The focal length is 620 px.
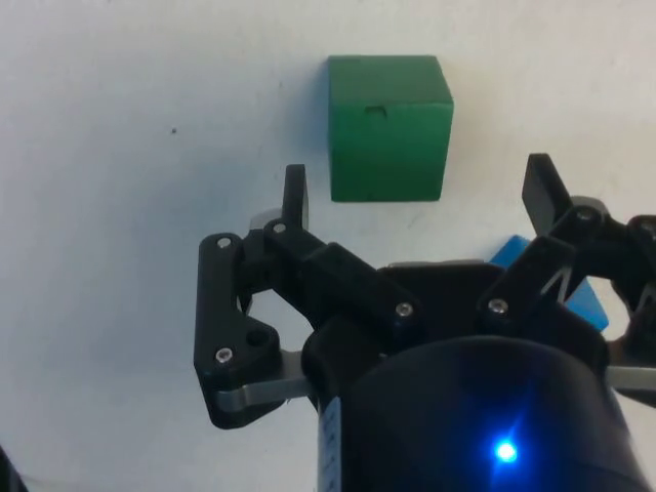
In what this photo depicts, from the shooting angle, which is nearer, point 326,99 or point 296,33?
point 296,33

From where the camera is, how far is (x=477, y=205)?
0.344m

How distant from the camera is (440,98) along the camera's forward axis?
25.1 centimetres

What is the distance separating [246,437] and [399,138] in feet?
0.988

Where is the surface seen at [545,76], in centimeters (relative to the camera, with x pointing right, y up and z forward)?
(10.2, 8.6, 29.8)

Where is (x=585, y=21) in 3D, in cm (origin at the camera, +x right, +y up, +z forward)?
(11.5, 10.6, 28.2)

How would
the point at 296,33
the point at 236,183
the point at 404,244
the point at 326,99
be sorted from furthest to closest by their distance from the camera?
1. the point at 404,244
2. the point at 236,183
3. the point at 326,99
4. the point at 296,33

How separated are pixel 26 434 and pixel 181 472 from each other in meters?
0.120

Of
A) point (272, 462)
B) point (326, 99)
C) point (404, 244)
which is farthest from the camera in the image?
point (272, 462)

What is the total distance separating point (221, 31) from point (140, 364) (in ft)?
0.768

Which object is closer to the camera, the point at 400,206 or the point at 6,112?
the point at 6,112

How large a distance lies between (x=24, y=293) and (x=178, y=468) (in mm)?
203

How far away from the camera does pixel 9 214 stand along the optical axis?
33.7 centimetres

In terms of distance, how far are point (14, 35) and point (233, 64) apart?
0.313 feet

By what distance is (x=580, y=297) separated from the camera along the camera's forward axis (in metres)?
0.344

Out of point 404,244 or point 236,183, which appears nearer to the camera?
point 236,183

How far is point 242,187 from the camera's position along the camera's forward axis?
330 millimetres

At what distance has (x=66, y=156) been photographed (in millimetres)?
316

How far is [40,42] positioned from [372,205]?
17.7cm

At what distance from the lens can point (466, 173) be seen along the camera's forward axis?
13.01 inches

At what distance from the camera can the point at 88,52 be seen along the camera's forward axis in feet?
0.928

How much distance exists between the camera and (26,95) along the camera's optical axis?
0.966ft

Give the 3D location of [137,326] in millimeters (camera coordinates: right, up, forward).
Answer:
(-121, -44, 394)
